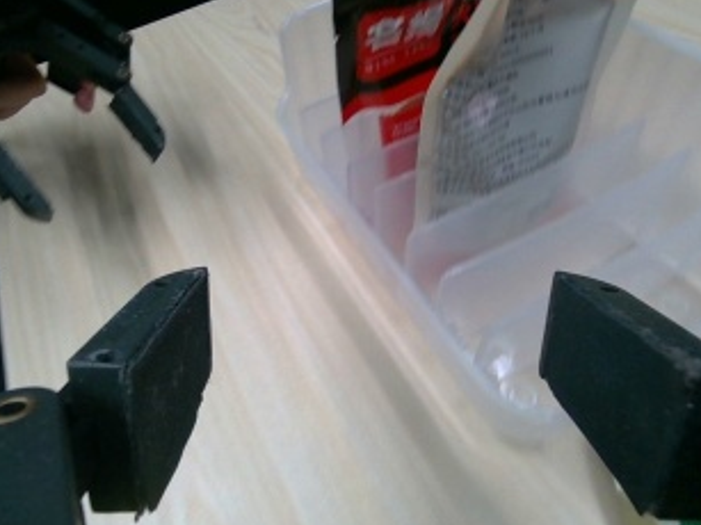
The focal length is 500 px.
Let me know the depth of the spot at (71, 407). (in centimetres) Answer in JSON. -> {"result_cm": 6.3}
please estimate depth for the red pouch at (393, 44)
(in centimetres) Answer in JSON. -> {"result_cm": 20.3}
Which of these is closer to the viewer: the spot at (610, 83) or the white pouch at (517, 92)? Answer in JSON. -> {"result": "white pouch at (517, 92)"}
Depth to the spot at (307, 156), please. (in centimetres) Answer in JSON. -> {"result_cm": 25.6}
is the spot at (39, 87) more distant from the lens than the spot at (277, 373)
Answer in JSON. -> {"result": true}
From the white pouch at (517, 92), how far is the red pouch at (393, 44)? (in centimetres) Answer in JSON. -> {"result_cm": 5.4}
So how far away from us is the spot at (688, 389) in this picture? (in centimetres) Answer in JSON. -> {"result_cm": 6.6}
